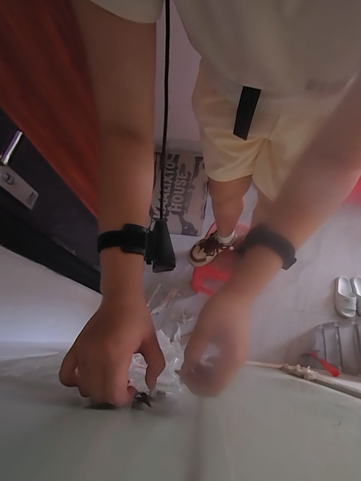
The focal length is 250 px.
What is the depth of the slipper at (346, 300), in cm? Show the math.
Edges: (344, 276), (344, 318)
Actual size parallel to the image plane ≈ 26.0 cm
Apparent size = 318 - 276 = 42 px
Depth = focal length * actual size / apparent size = 250 * 26.0 / 42 = 154.8 cm
